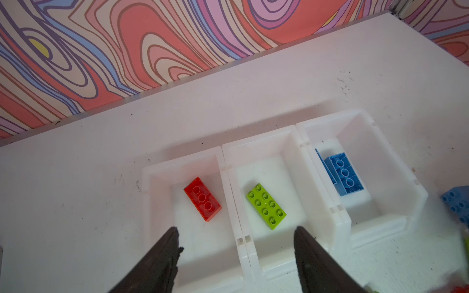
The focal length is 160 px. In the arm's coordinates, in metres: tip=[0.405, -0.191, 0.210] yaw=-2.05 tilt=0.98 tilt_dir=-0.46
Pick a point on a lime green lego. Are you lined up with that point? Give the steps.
Lime green lego: at (264, 204)
Where the gripper would land, going straight down: (237, 240)
Gap right in the picture ≈ 0.043 m
Gap up in the picture ≈ 0.049 m
Picture right, in the arm's axes = (cos(yaw), sin(yaw)) = (cos(-2.05), sin(-2.05)) = (-0.461, -0.887)
Picture up, in the arm's axes = (-sin(yaw), cos(yaw)) = (0.887, -0.461)
Move = gap right · picture right + gap up · picture up = 0.043 · (-0.461, -0.887) + 0.049 · (0.887, -0.461) = (0.024, -0.061) m
Target = tip + move = (0.405, -0.191) + (0.024, -0.061) = (0.429, -0.252) m
Length of the move = √(0.024² + (-0.061)²) = 0.066 m
Lined up (within 0.02 m)? 0.066 ≥ 0.02, so no
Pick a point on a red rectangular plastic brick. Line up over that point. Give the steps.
Red rectangular plastic brick: at (206, 203)
Where the gripper would land, going straight down: (237, 240)
Gap right in the picture ≈ -0.052 m
Gap up in the picture ≈ 0.052 m
Picture right, in the arm's axes = (cos(yaw), sin(yaw)) = (cos(-2.05), sin(-2.05)) = (-0.461, -0.887)
Picture up, in the arm's axes = (-sin(yaw), cos(yaw)) = (0.887, -0.461)
Move = gap right · picture right + gap up · picture up = -0.052 · (-0.461, -0.887) + 0.052 · (0.887, -0.461) = (0.070, 0.022) m
Target = tip + move = (0.405, -0.191) + (0.070, 0.022) = (0.475, -0.169) m
Length of the move = √(0.070² + 0.022²) = 0.073 m
Lined up to begin with (within 0.02 m)? 0.073 ≥ 0.02, so no
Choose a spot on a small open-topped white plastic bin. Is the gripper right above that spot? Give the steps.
Small open-topped white plastic bin: at (279, 158)
Where the gripper would land, going straight down: (237, 240)
Gap right in the picture ≈ 0.081 m
Gap up in the picture ≈ 0.131 m
Picture right, in the arm's axes = (cos(yaw), sin(yaw)) = (cos(-2.05), sin(-2.05)) = (-0.461, -0.887)
Picture up, in the arm's axes = (-sin(yaw), cos(yaw)) = (0.887, -0.461)
Move = gap right · picture right + gap up · picture up = 0.081 · (-0.461, -0.887) + 0.131 · (0.887, -0.461) = (0.079, -0.132) m
Target = tip + move = (0.405, -0.191) + (0.079, -0.132) = (0.484, -0.323) m
Length of the move = √(0.079² + (-0.132)²) = 0.154 m
Lined up (within 0.02 m)? 0.154 ≥ 0.02, so no
